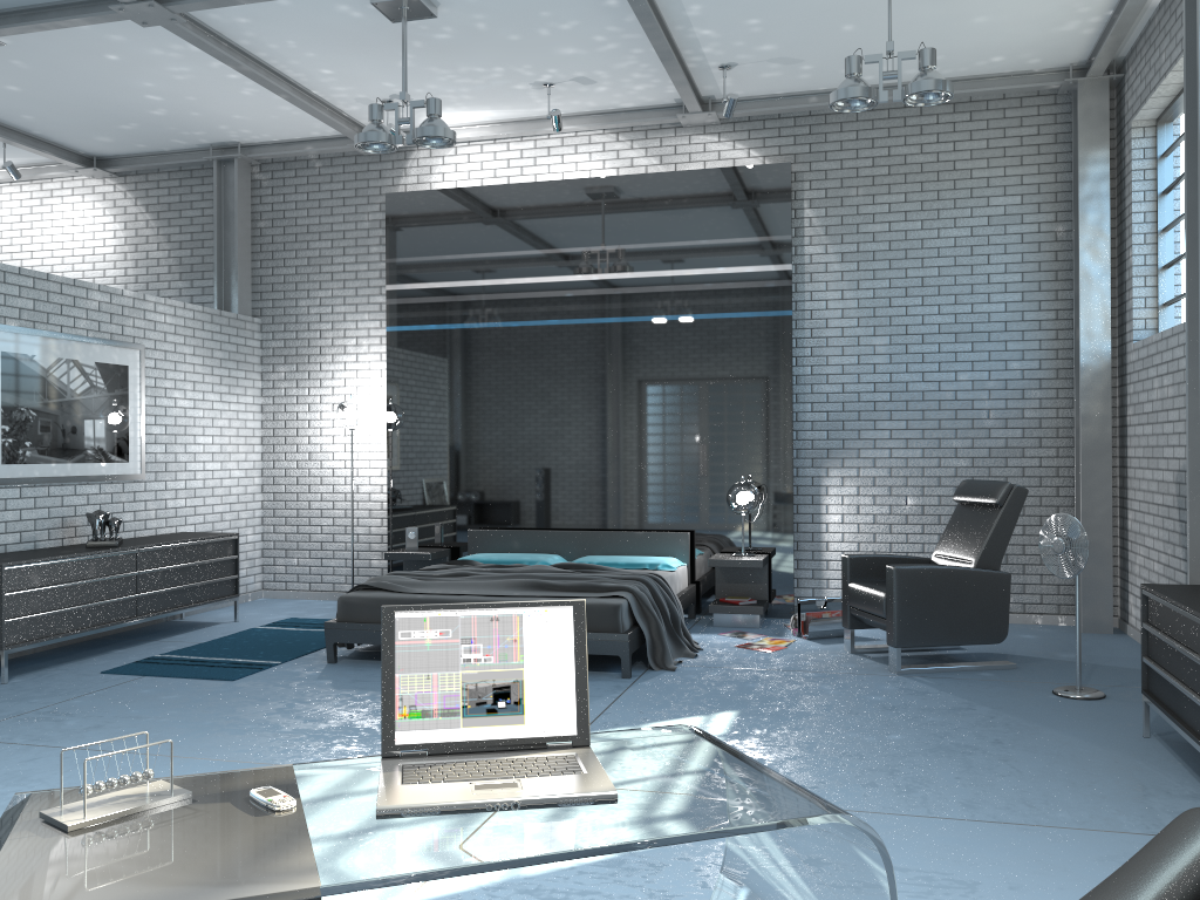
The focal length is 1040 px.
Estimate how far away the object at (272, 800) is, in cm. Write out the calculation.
Opposite edges: (250, 789), (295, 809)
Real size ≈ 8.0 cm
Apparent size = √((295 − 250)² + (809 − 789)²) = 49 px
Depth = focal length × real size / apparent size = 1040 × 8.0 / 49 = 169.8 cm
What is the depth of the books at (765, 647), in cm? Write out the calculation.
Opposite edges: (736, 645), (791, 642)
Real size ≈ 36.2 cm
Apparent size = √((791 − 736)² + (645 − 642)²) = 55 px
Depth = focal length × real size / apparent size = 1040 × 36.2 / 55 = 684.5 cm
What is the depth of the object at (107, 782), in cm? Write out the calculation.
Opposite edges: (46, 821), (186, 789)
Real size ≈ 23.2 cm
Apparent size = √((186 − 46)² + (821 − 789)²) = 144 px
Depth = focal length × real size / apparent size = 1040 × 23.2 / 144 = 167.6 cm
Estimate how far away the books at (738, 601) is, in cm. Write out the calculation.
Opposite edges: (718, 600), (758, 602)
Real size ≈ 29.8 cm
Apparent size = √((758 − 718)² + (602 − 600)²) = 40 px
Depth = focal length × real size / apparent size = 1040 × 29.8 / 40 = 774.8 cm
